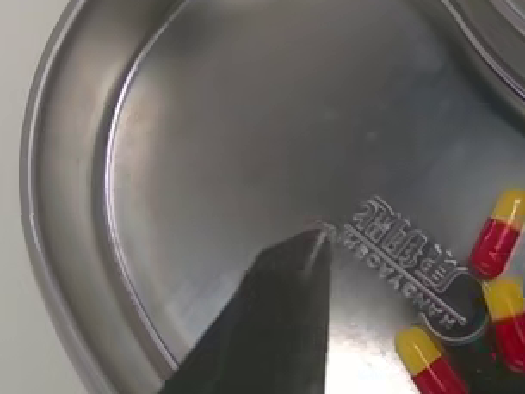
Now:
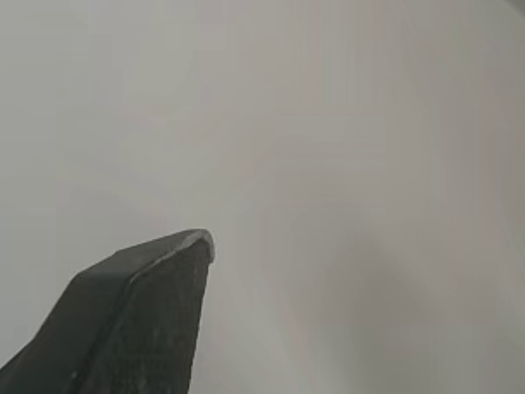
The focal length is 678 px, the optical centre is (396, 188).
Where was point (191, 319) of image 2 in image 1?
on the gripper
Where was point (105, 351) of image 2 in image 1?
on the gripper
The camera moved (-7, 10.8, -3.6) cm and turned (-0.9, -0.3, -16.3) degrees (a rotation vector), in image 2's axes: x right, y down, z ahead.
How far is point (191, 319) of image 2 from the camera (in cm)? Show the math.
In image 1: it moves with the camera, so can't triangulate
Estimated depth ≈ 9.3 cm
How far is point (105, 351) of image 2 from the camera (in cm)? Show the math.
In image 1: it moves with the camera, so can't triangulate
Estimated depth ≈ 6.4 cm
